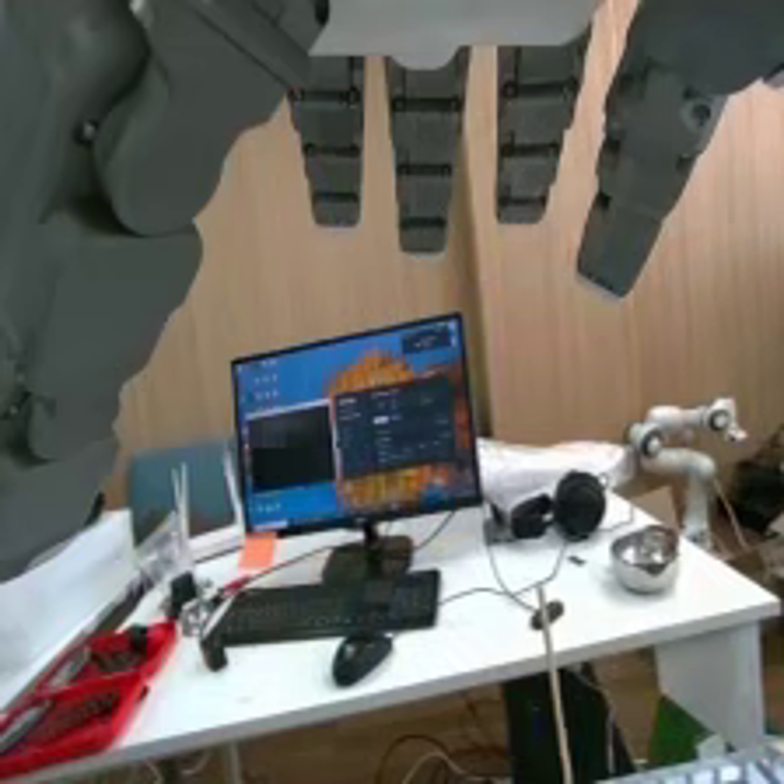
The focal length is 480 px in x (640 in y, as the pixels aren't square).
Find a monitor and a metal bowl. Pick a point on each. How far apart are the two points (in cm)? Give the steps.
Monitor: at (376, 425), depth ≈ 108.6 cm
Metal bowl: at (642, 561), depth ≈ 81.1 cm
Offset in the image plane ≈ 49.1 cm
Depth offset = 108.6 - 81.1 = 27.5 cm
Distance = sqrt(offset in the image plane^2 + depth offset^2) = sqrt(49.1^2 + 27.5^2) = 56.3 cm
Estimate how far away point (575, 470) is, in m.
1.08
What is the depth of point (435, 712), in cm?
186.9
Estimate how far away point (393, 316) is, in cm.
278.1
